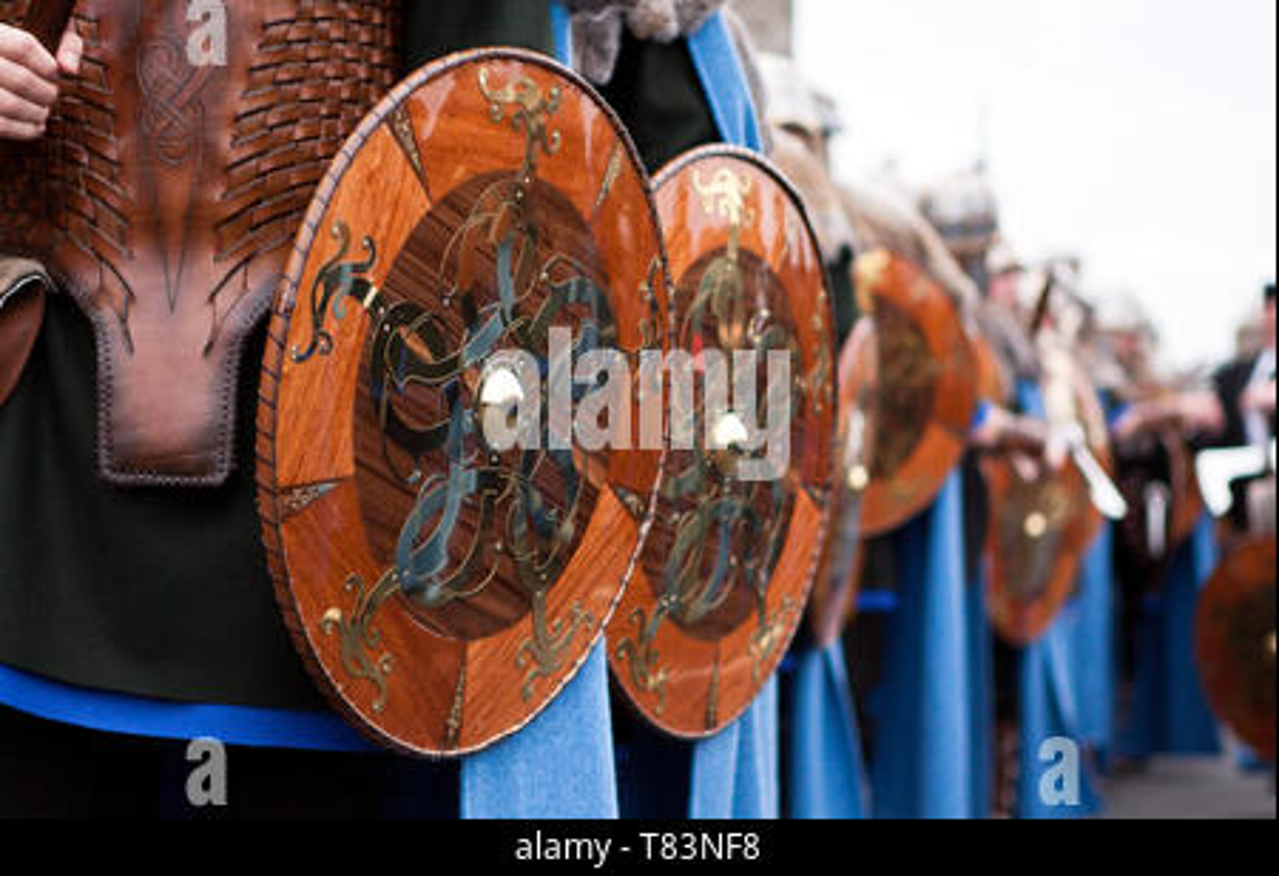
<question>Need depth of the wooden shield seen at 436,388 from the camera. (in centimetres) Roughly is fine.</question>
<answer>I'd estimate 206 centimetres.</answer>
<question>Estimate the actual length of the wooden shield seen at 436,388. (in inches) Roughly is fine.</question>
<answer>around 25 inches</answer>
